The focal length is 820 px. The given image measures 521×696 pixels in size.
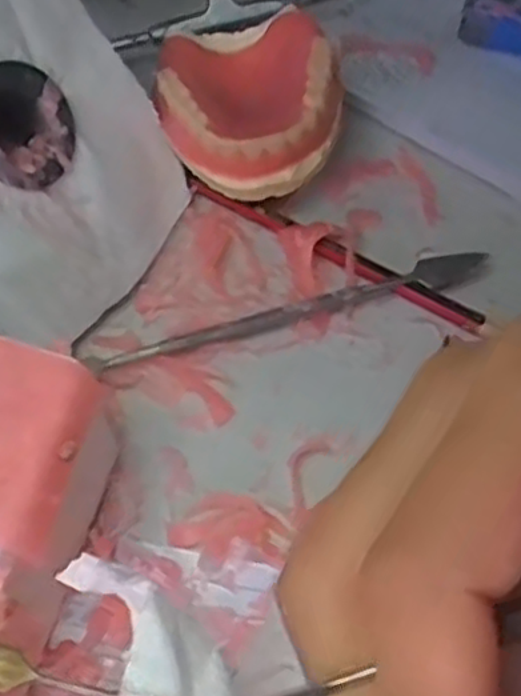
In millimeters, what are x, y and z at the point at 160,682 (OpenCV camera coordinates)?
(-16, 54, 134)

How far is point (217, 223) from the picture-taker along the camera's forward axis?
0.331 metres

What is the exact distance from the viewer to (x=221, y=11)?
14.05 inches

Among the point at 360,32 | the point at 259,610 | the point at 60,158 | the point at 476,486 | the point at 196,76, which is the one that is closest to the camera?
the point at 476,486

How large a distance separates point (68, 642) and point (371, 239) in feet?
0.605

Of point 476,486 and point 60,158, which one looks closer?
point 476,486

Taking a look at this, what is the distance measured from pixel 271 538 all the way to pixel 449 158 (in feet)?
0.592

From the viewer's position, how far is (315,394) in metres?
0.295

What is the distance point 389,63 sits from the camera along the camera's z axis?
0.367 meters

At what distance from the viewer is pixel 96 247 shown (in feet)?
0.977

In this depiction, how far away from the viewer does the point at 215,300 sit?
312 millimetres

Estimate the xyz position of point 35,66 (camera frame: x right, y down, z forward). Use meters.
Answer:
(-0.073, -0.091, 0.275)

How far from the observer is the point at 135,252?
31.1 cm

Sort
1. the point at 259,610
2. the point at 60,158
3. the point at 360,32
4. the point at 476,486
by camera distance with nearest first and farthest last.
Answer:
the point at 476,486 → the point at 259,610 → the point at 60,158 → the point at 360,32

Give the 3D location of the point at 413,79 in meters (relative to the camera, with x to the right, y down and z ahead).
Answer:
(0.068, -0.118, 0.363)

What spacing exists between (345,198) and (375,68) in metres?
0.068

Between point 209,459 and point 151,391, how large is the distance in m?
0.034

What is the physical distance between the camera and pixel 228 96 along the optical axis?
0.314 metres

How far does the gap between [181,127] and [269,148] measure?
0.034 meters

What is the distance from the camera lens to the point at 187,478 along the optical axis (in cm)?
27.7

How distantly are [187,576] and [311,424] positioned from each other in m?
0.068

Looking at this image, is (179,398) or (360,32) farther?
(360,32)

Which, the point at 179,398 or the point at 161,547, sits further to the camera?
the point at 179,398
